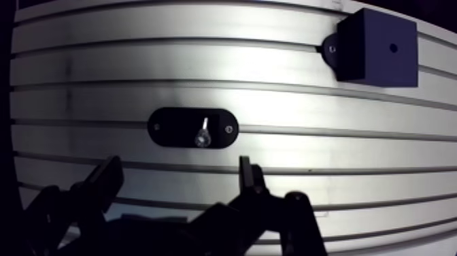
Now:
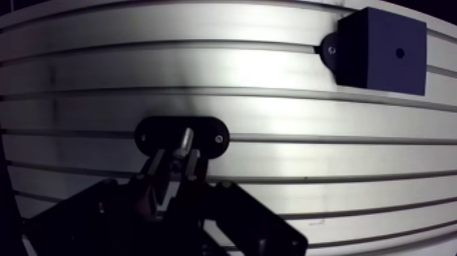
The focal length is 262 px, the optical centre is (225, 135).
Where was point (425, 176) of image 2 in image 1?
[423, 171]
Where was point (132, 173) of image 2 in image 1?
[144, 163]
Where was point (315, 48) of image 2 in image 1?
[316, 47]
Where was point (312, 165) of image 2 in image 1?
[315, 157]
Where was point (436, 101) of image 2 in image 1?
[428, 98]
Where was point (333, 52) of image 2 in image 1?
[333, 50]
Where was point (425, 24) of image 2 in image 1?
[415, 24]
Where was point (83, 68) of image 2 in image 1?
[99, 61]
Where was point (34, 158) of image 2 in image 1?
[43, 148]
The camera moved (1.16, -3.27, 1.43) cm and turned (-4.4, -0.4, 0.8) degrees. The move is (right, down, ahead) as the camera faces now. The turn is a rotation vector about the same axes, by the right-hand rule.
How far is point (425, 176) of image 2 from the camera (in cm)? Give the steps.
Same point in image 1: (423, 171)
Lens distortion: too large to triangulate
Estimated depth ≈ 29.8 cm
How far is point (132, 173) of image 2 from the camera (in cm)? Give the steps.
Same point in image 1: (144, 163)
Lens distortion: too large to triangulate
Estimated depth ≈ 30.1 cm
